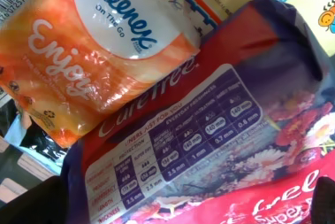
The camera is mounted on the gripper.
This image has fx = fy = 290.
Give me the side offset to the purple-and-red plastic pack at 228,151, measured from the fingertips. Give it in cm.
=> right by 1.4 centimeters
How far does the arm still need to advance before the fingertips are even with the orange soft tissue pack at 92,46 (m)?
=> 0.025 meters
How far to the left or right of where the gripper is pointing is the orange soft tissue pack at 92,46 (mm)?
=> left by 31 millimeters
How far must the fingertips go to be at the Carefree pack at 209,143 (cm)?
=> 2.0 centimeters
